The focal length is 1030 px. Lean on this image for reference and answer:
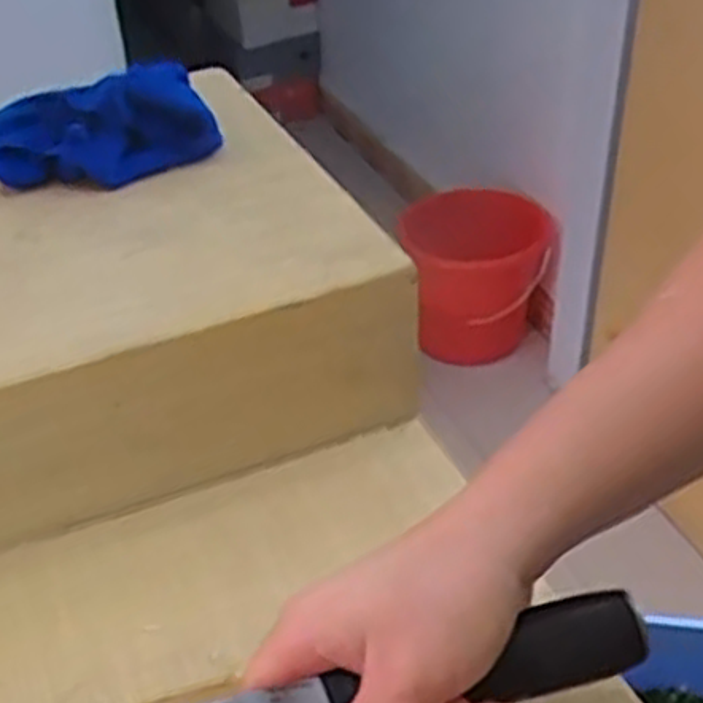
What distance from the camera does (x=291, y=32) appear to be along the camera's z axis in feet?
8.619

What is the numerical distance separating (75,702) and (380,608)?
0.170 metres

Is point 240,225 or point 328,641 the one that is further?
point 240,225

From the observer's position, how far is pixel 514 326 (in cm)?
197.5

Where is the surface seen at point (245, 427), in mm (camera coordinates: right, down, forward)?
(-55, 39, 533)

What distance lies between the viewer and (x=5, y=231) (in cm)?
56.1

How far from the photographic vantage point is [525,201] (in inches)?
76.14

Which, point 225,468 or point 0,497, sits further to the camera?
point 225,468

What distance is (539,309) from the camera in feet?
6.471

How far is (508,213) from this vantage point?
6.270 ft

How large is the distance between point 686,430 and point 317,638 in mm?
159

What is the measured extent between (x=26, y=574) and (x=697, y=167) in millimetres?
1151

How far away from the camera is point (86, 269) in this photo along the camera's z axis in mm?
522

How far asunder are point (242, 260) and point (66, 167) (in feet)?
0.470

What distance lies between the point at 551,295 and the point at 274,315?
4.864ft

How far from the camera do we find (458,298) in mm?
1858

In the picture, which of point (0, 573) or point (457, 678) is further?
point (0, 573)

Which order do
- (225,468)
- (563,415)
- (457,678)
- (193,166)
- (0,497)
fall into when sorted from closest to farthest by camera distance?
(457,678) < (563,415) < (0,497) < (225,468) < (193,166)

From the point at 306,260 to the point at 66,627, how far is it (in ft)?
0.696

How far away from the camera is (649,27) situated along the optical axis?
136.0 centimetres

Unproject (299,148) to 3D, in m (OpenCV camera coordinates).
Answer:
(-0.031, -0.120, 0.622)

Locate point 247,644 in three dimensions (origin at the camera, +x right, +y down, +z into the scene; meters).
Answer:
(-0.047, 0.133, 0.459)

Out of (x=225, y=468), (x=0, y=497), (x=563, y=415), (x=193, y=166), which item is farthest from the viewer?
(x=193, y=166)
